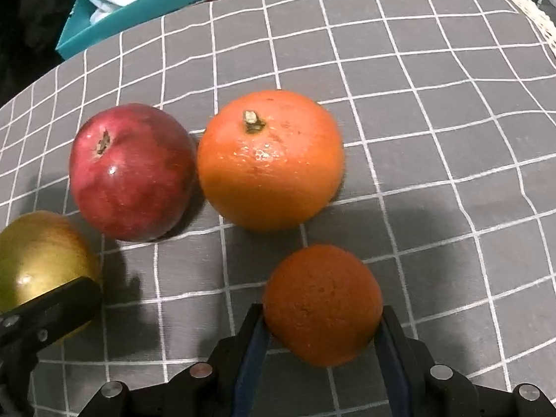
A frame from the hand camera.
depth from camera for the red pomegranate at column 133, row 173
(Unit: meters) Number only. 0.104
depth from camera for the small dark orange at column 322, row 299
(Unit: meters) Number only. 0.096
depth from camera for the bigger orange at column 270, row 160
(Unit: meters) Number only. 0.105
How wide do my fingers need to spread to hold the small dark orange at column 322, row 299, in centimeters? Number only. 4.1
